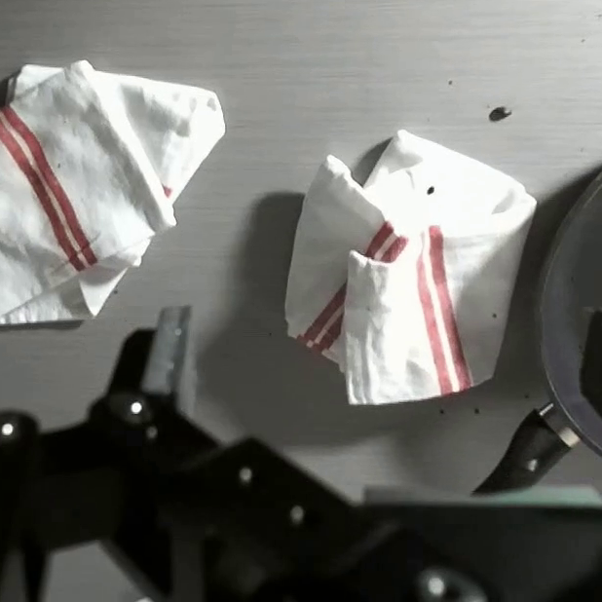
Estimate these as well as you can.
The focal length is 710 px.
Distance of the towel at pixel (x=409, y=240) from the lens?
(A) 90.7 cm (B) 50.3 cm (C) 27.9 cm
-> (B)
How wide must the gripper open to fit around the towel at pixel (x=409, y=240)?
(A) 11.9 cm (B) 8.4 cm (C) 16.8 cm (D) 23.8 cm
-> (C)
